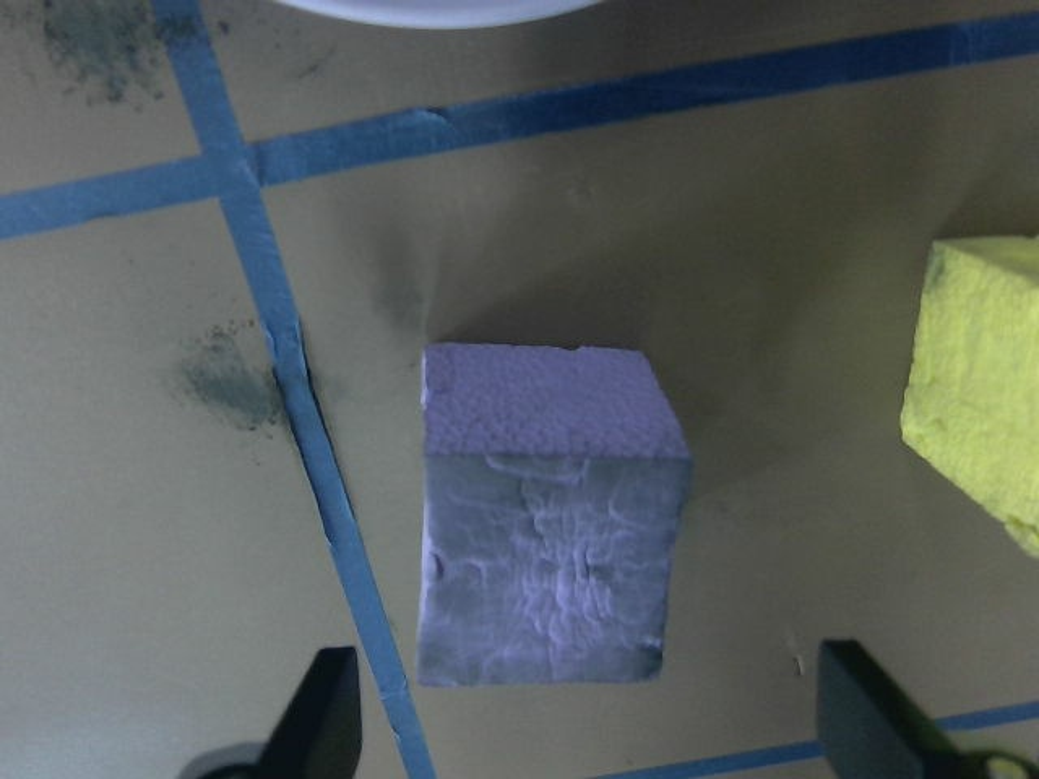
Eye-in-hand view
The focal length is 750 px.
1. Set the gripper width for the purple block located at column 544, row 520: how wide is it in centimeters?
The true width of the purple block located at column 544, row 520 is 5cm.
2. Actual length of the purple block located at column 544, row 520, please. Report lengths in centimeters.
Along its longest axis, the purple block located at column 544, row 520 measures 8cm.
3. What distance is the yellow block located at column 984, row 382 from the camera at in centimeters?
Relative to the camera, the yellow block located at column 984, row 382 sits at a depth of 18cm.
